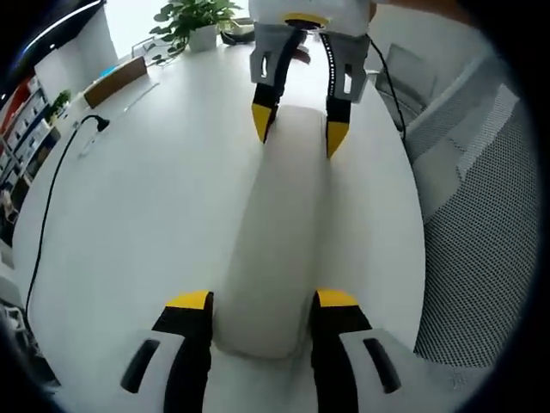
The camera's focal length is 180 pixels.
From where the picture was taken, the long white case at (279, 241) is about 0.105 m away.
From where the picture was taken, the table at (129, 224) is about 0.149 m away.
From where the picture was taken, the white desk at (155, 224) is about 0.150 m away.
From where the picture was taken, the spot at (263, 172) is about 0.129 m away.
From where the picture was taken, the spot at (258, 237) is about 0.107 m away.
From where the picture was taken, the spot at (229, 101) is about 0.250 m away.
